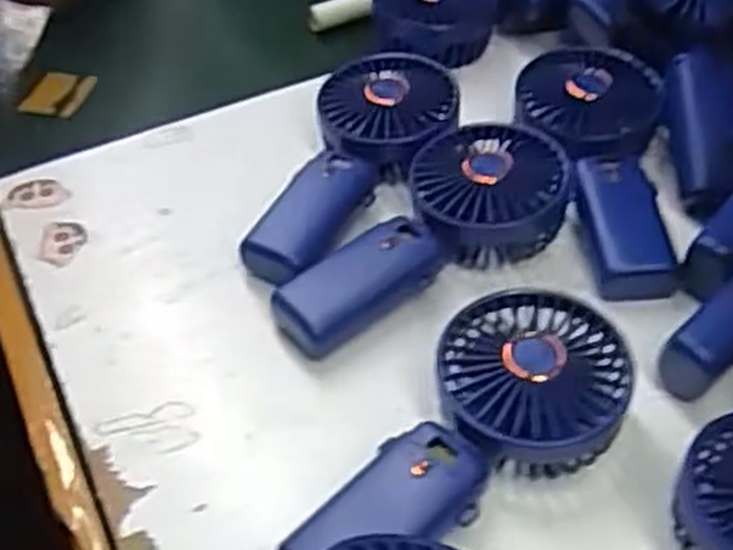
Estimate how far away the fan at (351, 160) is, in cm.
56.1
